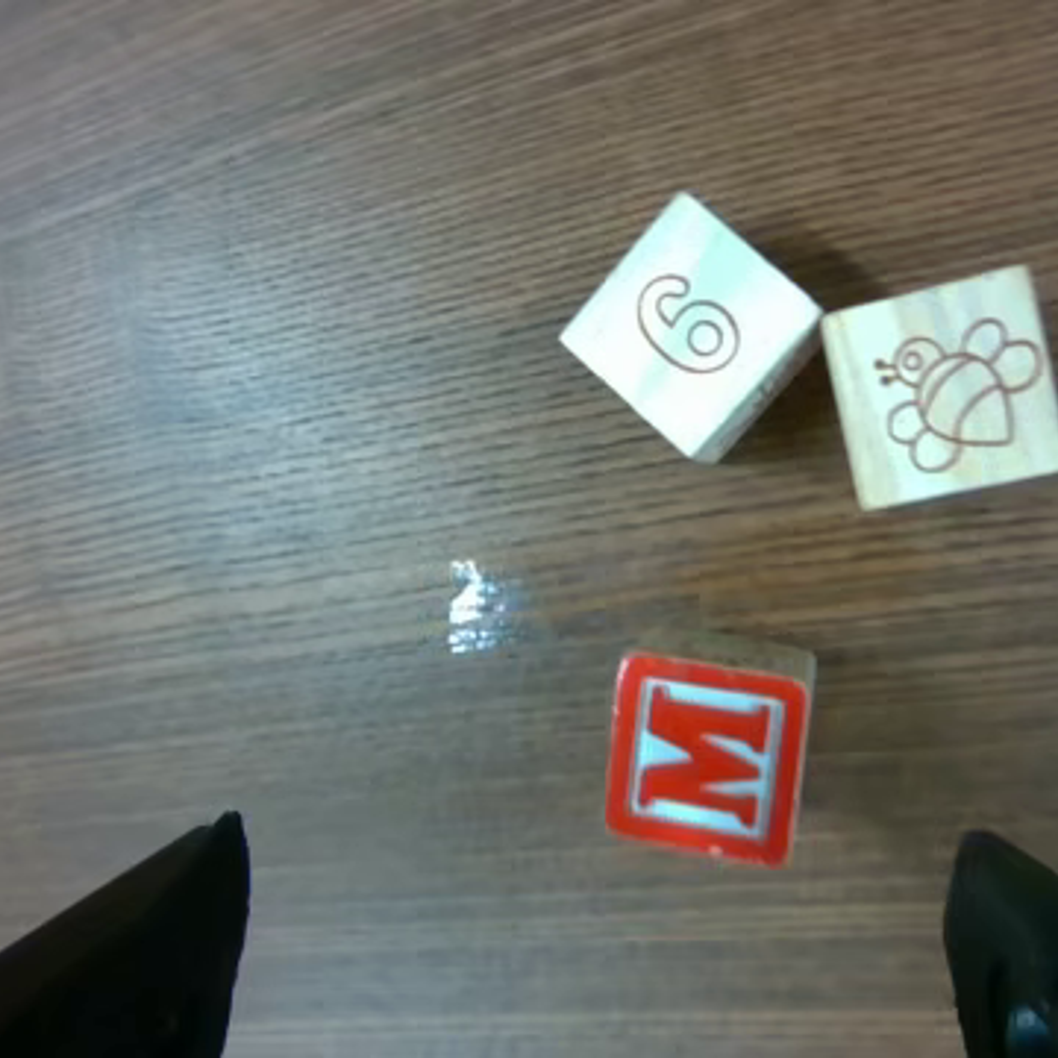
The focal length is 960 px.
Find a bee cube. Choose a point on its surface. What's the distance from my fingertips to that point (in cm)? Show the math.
Where the fingertips would meet: at (594, 876), depth ≈ 9.5 cm
Bee cube: at (944, 383), depth ≈ 13.8 cm
Forward = object depth - fingertip depth = 13.8 - 9.5 = 4.3 cm
Right of the fingertips ≈ 5.1 cm
Down from the fingertips ≈ -5.6 cm
Straight-line distance = √(forward² + right² + down²) = √(4.3² + 5.1² + (-5.6)²) = 8.7 cm
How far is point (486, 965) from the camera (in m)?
0.19
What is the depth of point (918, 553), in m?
0.17
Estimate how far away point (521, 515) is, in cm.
18.8
